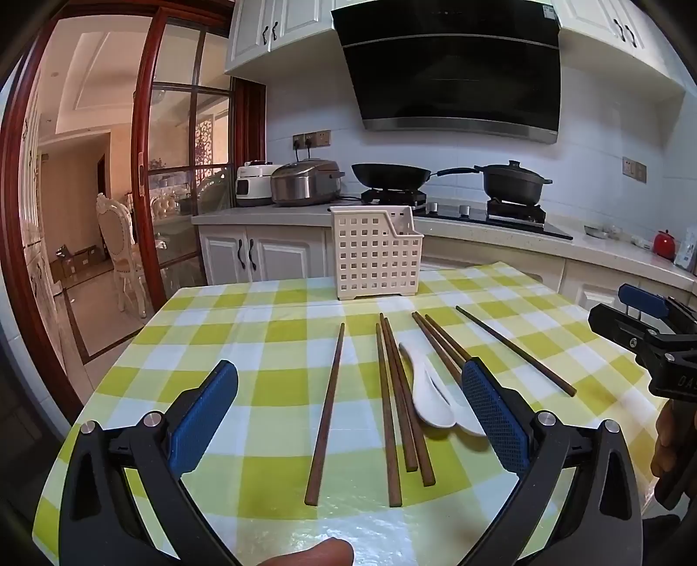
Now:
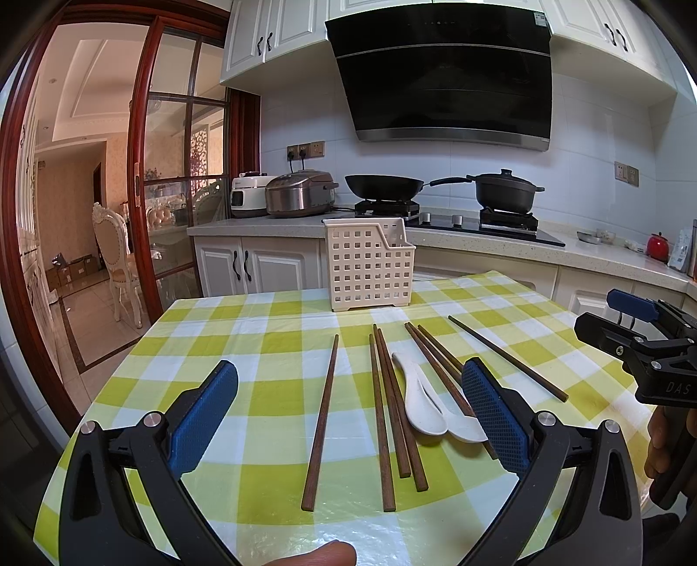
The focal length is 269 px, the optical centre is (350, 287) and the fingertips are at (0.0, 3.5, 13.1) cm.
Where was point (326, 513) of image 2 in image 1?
[330, 508]
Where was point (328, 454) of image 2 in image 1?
[333, 446]
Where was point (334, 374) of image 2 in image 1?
[339, 364]
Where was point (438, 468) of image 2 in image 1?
[445, 462]
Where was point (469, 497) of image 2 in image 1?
[476, 492]
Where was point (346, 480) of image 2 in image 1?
[350, 473]
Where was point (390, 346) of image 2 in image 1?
[397, 335]
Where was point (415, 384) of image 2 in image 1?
[422, 375]
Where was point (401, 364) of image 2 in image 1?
[409, 354]
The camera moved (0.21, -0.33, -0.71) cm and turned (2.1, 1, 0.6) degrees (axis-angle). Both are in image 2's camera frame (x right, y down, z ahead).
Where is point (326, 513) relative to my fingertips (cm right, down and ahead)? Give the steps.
Match in image 1: (330, 508)
Lens distortion: too large to triangulate
Depth ~ 13.7 cm
Right of the camera ~ -1.6 cm
Down from the camera ~ 15.7 cm
From the fingertips = (right, down, depth) - fingertips = (-1.6, 15.7, 13.7) - (0.0, 3.5, 13.1) = (-1.6, 12.2, 0.6) cm
Between the fingers? no
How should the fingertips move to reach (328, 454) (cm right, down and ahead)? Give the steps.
Match in image 1: (333, 446)
Lens distortion: too large to triangulate
Depth ~ 19.0 cm
Right of the camera ~ -1.8 cm
Down from the camera ~ 13.7 cm
From the fingertips = (right, down, depth) - fingertips = (-1.8, 13.7, 19.0) - (0.0, 3.5, 13.1) = (-1.8, 10.2, 5.9) cm
Between the fingers? no
